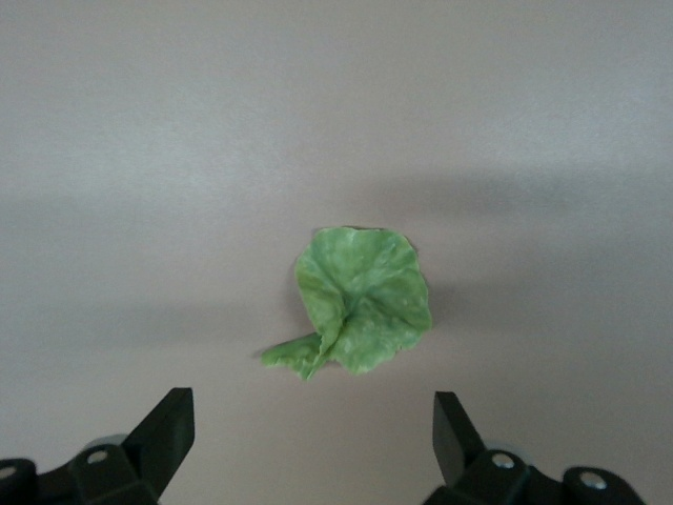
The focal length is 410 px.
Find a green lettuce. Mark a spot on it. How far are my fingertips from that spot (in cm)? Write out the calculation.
Where the fingertips would meet: pixel (314, 411), depth: about 16.4 cm
Green lettuce: pixel (363, 289), depth: about 30.3 cm
Forward = object depth - fingertip depth = 30.3 - 16.4 = 13.9 cm
Right of the fingertips: about 2.8 cm
Down from the fingertips: about -3.8 cm
Straight-line distance = sqrt(forward^2 + right^2 + down^2) = sqrt(13.9^2 + 2.8^2 + (-3.8)^2) = 14.7 cm
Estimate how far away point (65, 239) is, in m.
0.311
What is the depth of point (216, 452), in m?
0.344
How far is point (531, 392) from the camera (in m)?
0.334
